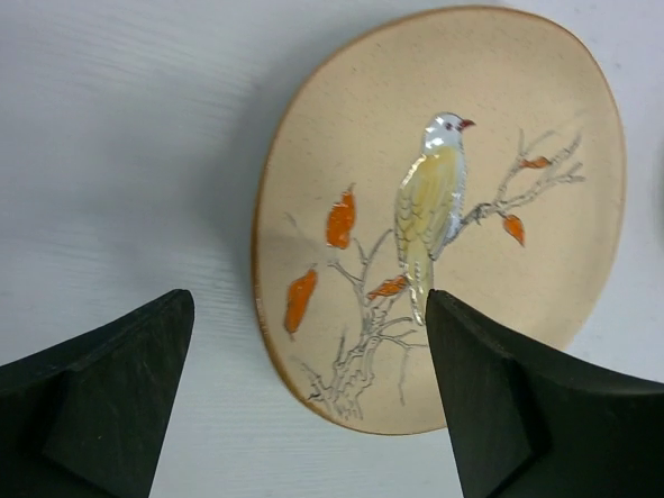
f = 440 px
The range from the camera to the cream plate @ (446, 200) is twenty-one centimetres.
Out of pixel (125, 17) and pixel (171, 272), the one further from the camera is pixel (171, 272).
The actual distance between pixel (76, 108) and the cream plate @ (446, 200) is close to sixteen centimetres.
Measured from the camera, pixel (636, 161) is twenty-seven centimetres away.
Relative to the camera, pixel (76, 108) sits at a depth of seventeen centimetres.
